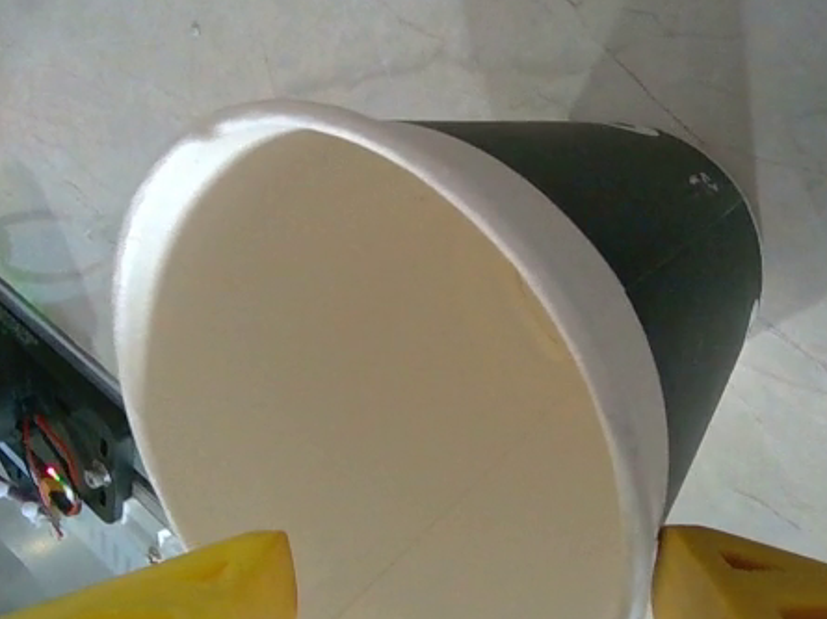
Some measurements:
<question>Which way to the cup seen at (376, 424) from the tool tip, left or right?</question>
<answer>Left</answer>
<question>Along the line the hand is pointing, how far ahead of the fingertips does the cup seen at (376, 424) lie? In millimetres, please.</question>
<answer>44 millimeters</answer>
